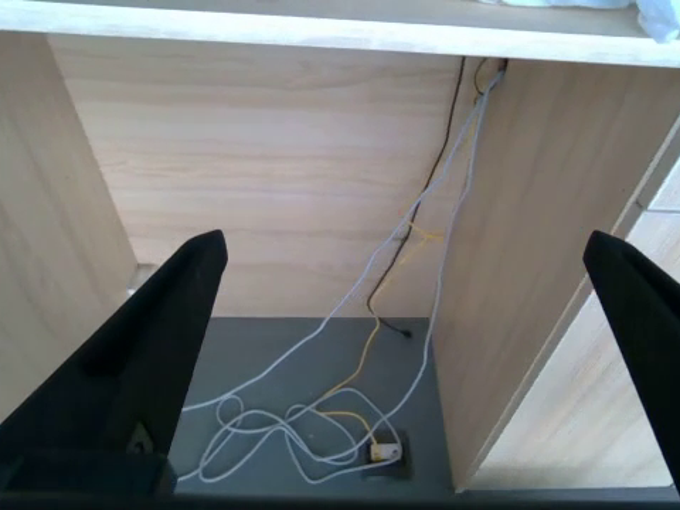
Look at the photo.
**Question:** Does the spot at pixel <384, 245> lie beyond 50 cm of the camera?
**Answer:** Yes

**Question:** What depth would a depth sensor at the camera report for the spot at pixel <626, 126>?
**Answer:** It's roughly 46.0 cm from the lens.

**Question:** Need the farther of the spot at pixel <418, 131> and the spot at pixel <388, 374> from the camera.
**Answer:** The spot at pixel <388, 374>, by depth.

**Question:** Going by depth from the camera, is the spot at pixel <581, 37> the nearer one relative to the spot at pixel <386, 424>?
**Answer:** Yes

